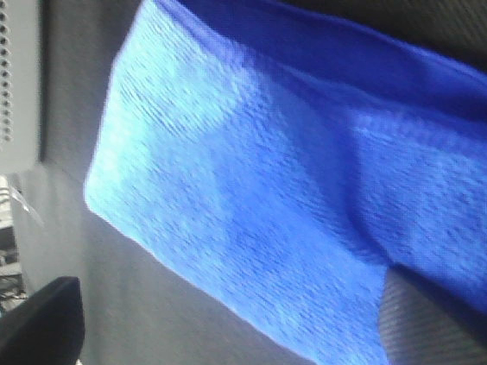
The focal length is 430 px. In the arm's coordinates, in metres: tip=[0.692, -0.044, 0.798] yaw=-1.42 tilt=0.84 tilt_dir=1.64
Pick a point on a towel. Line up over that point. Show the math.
Towel: pixel (347, 160)
Spot straight below the gripper: (341, 247)
Error right in the image: about 0.010 m
Error up in the image: about 0.037 m
Image right, in the arm's axes = (cos(yaw), sin(yaw)) = (cos(-1.42), sin(-1.42)) = (0.150, -0.989)
Image up, in the arm's axes = (-sin(yaw), cos(yaw)) = (0.989, 0.150)
Move = error right * image right + error up * image up = 0.010 * (0.150, -0.989) + 0.037 * (0.989, 0.150) = (0.038, -0.004) m
Target = tip + move = (0.692, -0.044) + (0.038, -0.004) = (0.730, -0.048) m
Length of the move = sqrt(0.038^2 + (-0.004)^2) = 0.038 m
Already lined up (within 0.02 m)? 0.038 >= 0.02, so no
